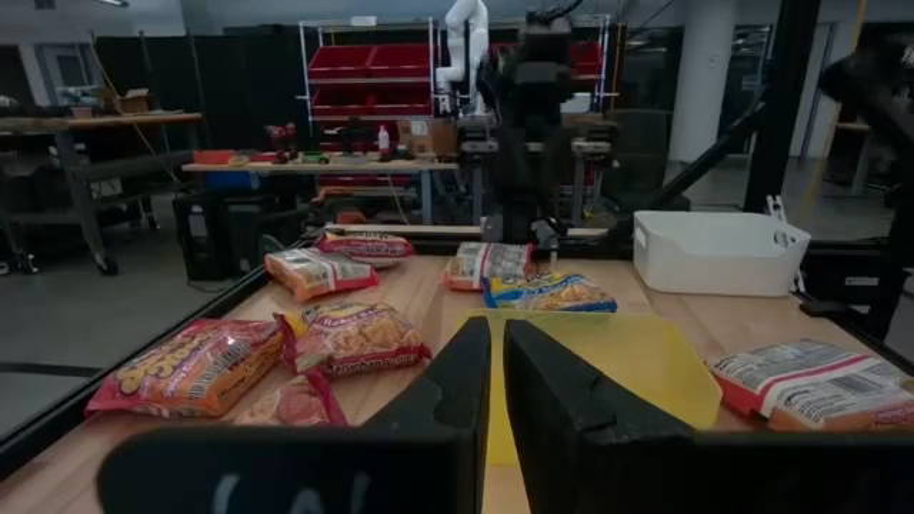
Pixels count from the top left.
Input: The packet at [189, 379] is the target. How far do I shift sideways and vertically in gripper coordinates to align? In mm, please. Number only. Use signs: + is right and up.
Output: [-229, -160]
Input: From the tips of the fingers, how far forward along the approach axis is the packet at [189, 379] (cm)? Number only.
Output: 21.7
